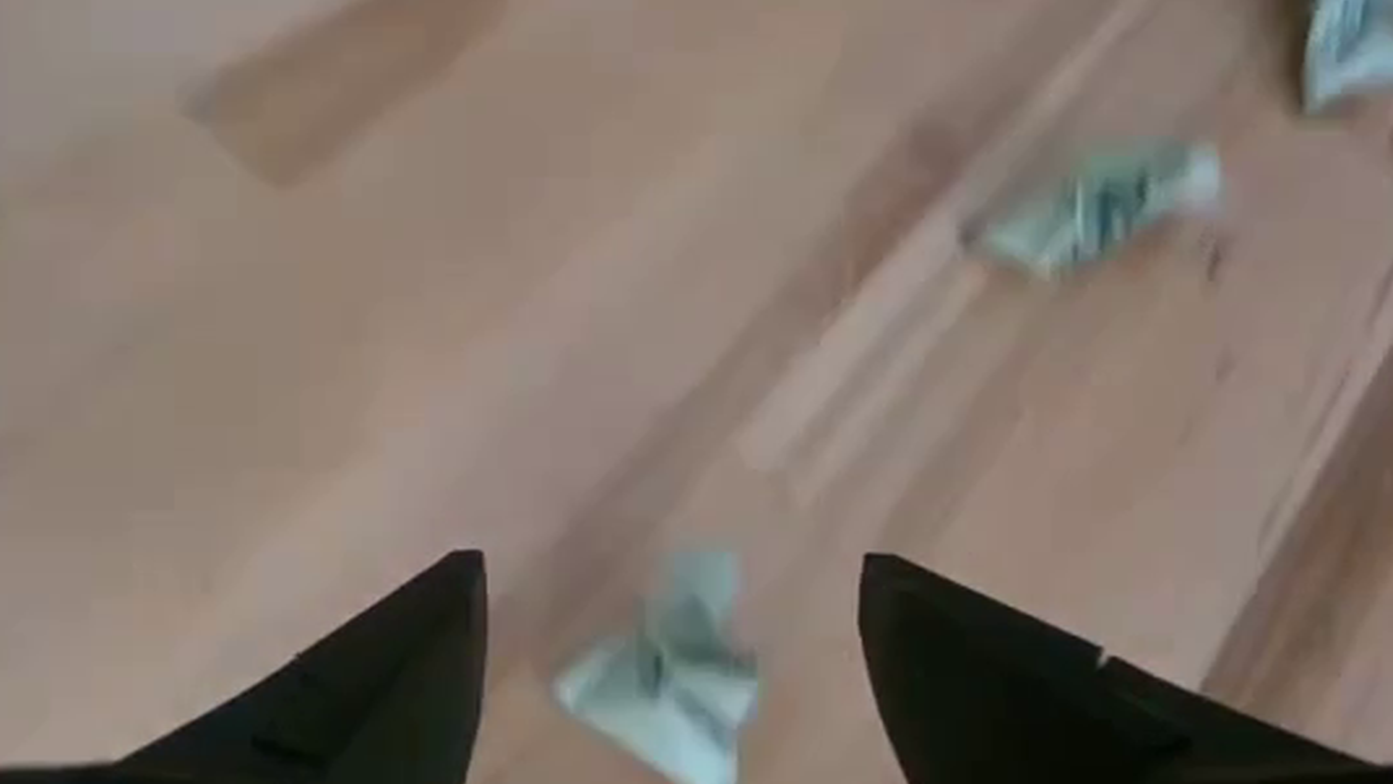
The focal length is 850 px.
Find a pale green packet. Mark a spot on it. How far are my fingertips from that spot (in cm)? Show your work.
Where the fingertips would meet: at (687, 583), depth ≈ 10.9 cm
Pale green packet: at (1131, 186), depth ≈ 17.5 cm
Ahead = object depth - fingertip depth = 17.5 - 10.9 = 6.6 cm
Right of the fingertips ≈ 9.9 cm
Down from the fingertips ≈ -7.1 cm
Total distance = √(ahead² + right² + down²) = √(6.6² + 9.9² + (-7.1)²) = 13.9 cm
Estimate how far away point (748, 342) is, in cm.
15.9
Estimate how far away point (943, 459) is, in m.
0.154
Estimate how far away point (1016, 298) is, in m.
0.167
